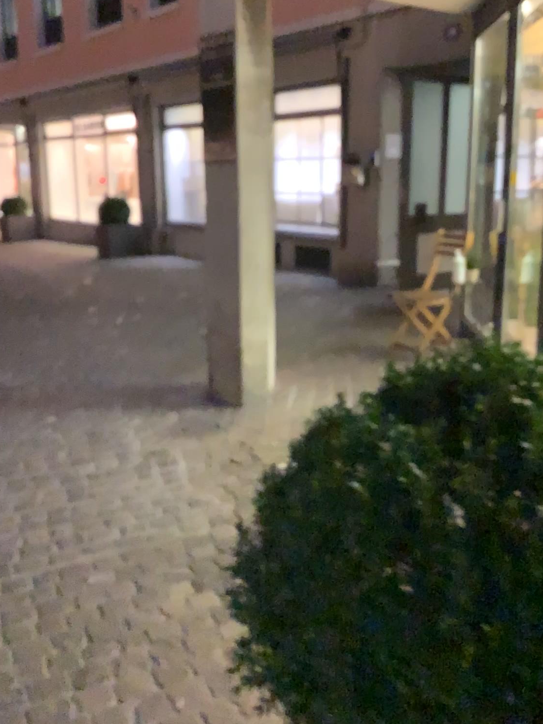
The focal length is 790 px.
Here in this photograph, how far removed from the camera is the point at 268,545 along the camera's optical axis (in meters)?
1.24

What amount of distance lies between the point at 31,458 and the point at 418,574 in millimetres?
3033

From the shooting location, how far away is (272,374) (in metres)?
4.70

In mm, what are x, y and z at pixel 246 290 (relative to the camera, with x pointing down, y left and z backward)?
(-391, 134, -4282)

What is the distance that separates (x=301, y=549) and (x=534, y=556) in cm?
36

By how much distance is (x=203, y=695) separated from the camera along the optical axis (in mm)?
2001

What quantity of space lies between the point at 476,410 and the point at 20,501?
2.52m

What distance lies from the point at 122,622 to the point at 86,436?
68.3 inches

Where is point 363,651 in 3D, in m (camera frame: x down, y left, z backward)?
(0.35, -0.11, -0.98)

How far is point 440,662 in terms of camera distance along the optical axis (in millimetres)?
905

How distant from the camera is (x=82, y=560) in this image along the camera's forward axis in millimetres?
2727

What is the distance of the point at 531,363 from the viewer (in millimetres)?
1230

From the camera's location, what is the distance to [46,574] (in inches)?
104

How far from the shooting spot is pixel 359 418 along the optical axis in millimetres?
1215

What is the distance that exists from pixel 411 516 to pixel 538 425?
21cm

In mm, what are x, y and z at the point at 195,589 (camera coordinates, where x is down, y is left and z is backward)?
(707, 235, -2500)

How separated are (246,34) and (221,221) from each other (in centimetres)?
97

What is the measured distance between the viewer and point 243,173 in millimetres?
4156
